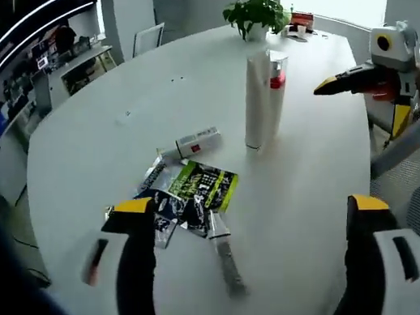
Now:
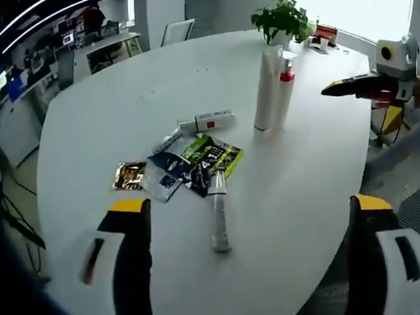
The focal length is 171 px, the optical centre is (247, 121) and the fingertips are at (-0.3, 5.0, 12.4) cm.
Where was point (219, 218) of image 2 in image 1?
[226, 262]
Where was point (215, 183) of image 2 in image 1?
[214, 224]
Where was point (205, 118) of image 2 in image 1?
[188, 142]
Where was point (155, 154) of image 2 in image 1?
[140, 192]
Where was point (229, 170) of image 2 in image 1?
[226, 201]
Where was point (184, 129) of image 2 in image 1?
[166, 158]
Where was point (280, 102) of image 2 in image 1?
[271, 113]
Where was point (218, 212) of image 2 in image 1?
[225, 256]
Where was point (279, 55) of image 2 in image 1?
[266, 59]
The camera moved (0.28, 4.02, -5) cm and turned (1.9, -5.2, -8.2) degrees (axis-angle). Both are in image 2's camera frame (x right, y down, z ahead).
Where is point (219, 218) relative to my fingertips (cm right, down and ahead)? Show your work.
In image 1: (226, 262)
Lens distortion: too large to triangulate
Depth ≈ 19.3 cm
Right of the camera ≈ -3.6 cm
Down from the camera ≈ 12.4 cm
From the fingertips = (right, down, depth) − fingertips = (-3.6, 12.4, 19.3) − (-0.3, 5.0, 12.4) = (-3.3, 7.4, 6.9) cm
Would the fingertips close on that exact spot? no
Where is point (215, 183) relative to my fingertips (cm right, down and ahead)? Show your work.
In image 1: (214, 224)
Lens distortion: too large to triangulate
Depth ≈ 23.6 cm
Right of the camera ≈ -4.7 cm
Down from the camera ≈ 9.0 cm
From the fingertips = (right, down, depth) − fingertips = (-4.7, 9.0, 23.6) − (-0.3, 5.0, 12.4) = (-4.4, 4.0, 11.2) cm
Would the fingertips close on that exact spot? no
